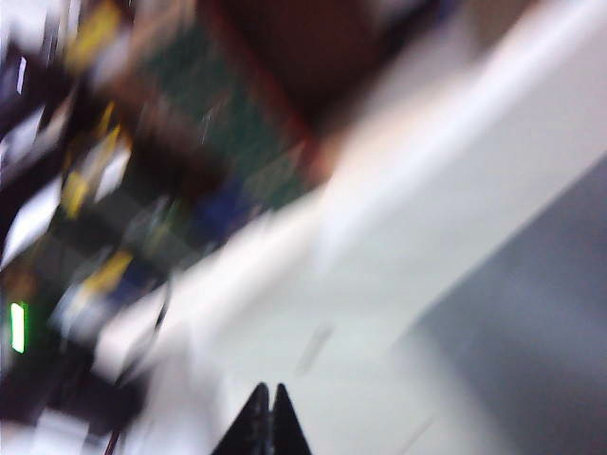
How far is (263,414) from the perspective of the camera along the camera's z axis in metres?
0.085

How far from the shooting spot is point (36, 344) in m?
0.301

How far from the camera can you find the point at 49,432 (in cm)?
31.6

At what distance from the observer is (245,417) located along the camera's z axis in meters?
0.083

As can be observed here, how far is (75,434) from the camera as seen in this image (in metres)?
0.329

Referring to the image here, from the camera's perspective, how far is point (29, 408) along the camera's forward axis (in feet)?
0.980

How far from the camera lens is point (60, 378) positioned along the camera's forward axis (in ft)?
1.055

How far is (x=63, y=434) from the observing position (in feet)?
1.060

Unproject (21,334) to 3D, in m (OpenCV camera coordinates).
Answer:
(-0.200, 0.075, 0.300)

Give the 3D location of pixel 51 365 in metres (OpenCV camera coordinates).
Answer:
(-0.186, 0.101, 0.313)

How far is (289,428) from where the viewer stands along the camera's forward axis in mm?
81

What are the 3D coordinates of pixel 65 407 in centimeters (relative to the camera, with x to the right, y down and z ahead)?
(-18.2, 13.6, 32.5)
